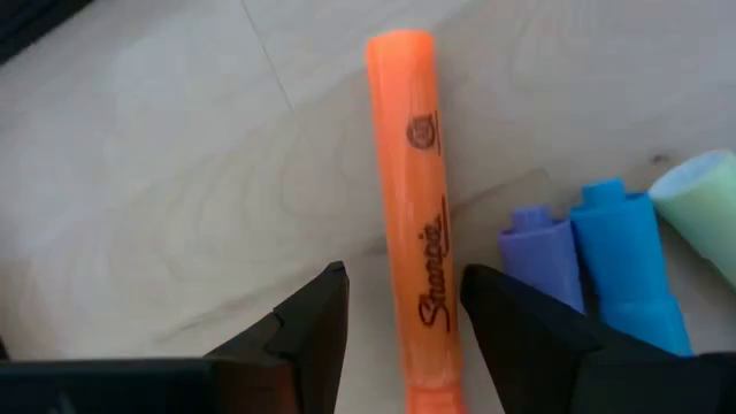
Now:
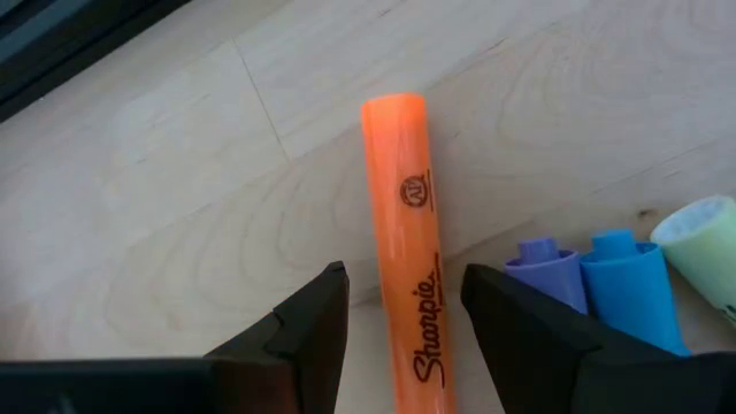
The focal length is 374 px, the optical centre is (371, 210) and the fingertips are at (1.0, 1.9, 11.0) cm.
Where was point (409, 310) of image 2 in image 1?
[414, 256]
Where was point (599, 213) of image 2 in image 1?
[610, 159]
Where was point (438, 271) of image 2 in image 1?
[445, 217]
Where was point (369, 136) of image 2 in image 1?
[375, 76]
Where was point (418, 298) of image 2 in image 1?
[424, 242]
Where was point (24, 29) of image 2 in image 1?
out of view
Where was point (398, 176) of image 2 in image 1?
[405, 117]
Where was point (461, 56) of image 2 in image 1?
out of view
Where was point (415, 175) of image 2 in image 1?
[423, 116]
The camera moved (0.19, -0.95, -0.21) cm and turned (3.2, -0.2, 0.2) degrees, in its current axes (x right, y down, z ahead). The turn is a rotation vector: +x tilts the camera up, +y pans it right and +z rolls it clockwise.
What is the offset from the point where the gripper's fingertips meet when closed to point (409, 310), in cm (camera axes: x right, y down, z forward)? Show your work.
In image 1: (414, 256)
Lens distortion: small
With the camera's turn undone = (414, 256) rotated by (-3.2, 0.2, -0.2) degrees = (416, 277)
Parallax in y = 277 - 310 = -33 px
Pixels from centre = 277 - 210 = 67 px
Depth = (focal length · move down - pixels from centre · move ahead) / parallax = (374 · (-0.95) - 67 · (-0.21)) / (-33) = (-355.3 - (-14.07)) / (-33) = -341.23 / (-33) = 10.3 cm
Right of the camera = (x - centre x) · depth / focal length = (409 - 371) · 10.3 / 374 = 1.0 cm
Down from the camera = (y - centre y) · depth / focal length = (310 - 210) · 10.3 / 374 = 2.8 cm
Offset = (right, down, depth) - fingertips = (1.0, 2.8, 10.3) - (1.0, 1.9, 11.0) = (0.0, 0.9, -0.7) cm
Would the fingertips close on that exact spot? yes
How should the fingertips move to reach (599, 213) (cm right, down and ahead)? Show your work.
In image 1: (610, 159)
Lens distortion: small
With the camera's turn undone = (610, 159) rotated by (-3.2, 0.2, -0.2) degrees = (610, 179)
Parallax in y = 179 - 213 = -34 px
Pixels from centre = 179 - 210 = -31 px
Depth = (focal length · move down - pixels from centre · move ahead) / parallax = (374 · (-0.95) - (-31) · (-0.21)) / (-34) = (-355.3 - 6.51) / (-34) = -361.81 / (-34) = 10.6 cm
Right of the camera = (x - centre x) · depth / focal length = (599 - 371) · 10.6 / 374 = 6.5 cm
Down from the camera = (y - centre y) · depth / focal length = (213 - 210) · 10.6 / 374 = 0.1 cm
Offset = (right, down, depth) - fingertips = (6.5, 0.1, 10.6) - (1.0, 1.9, 11.0) = (5.5, -1.8, -0.4) cm
Would the fingertips close on that exact spot? no
